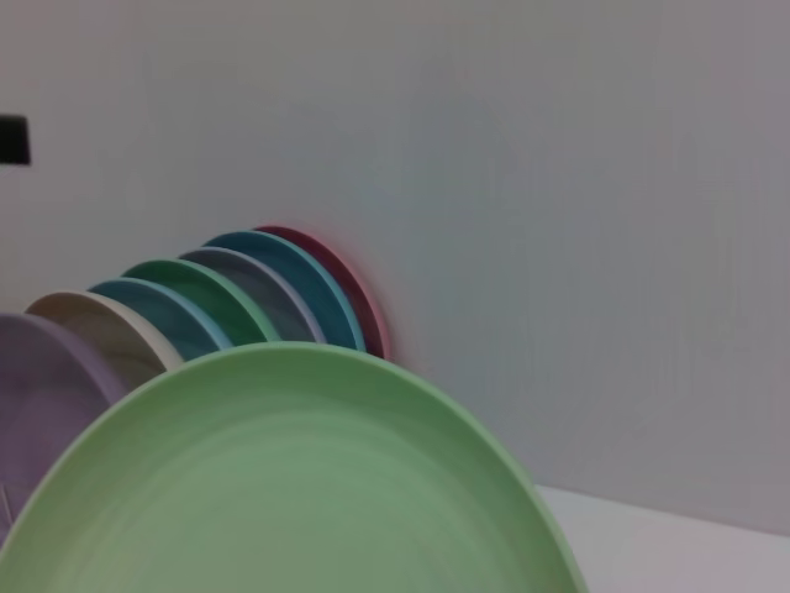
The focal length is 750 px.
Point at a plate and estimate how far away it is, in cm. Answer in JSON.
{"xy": [289, 260], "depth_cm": 53.7}
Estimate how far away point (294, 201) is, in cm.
56.5
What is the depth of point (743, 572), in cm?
43.9
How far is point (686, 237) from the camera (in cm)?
43.5
